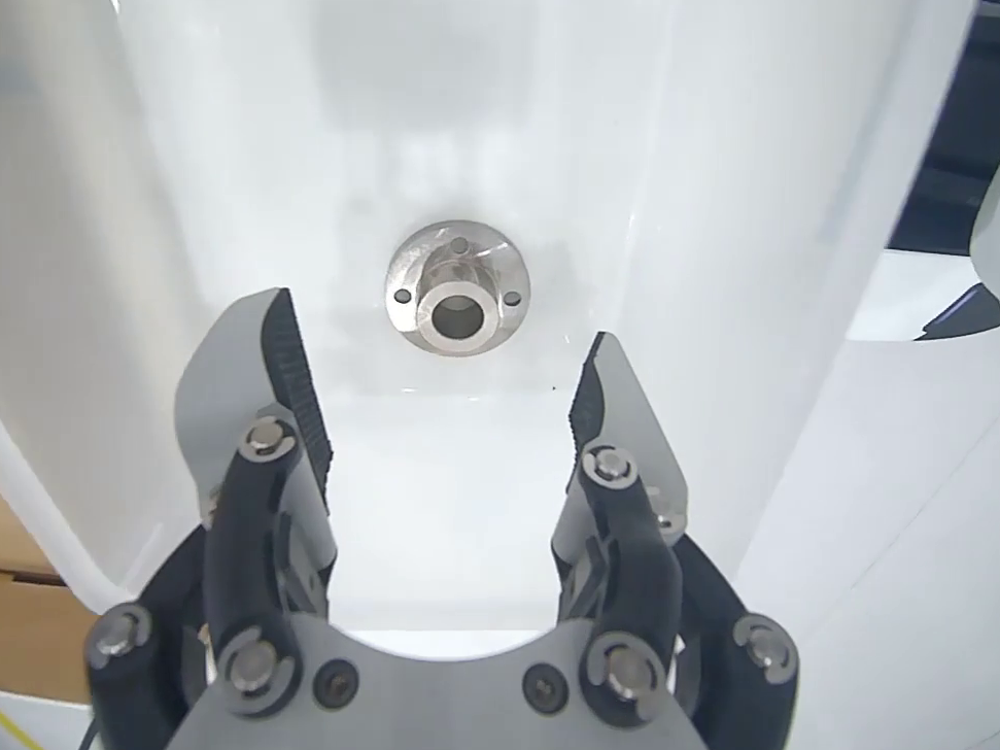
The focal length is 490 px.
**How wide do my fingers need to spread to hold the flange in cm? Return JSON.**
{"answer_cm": 5.5}

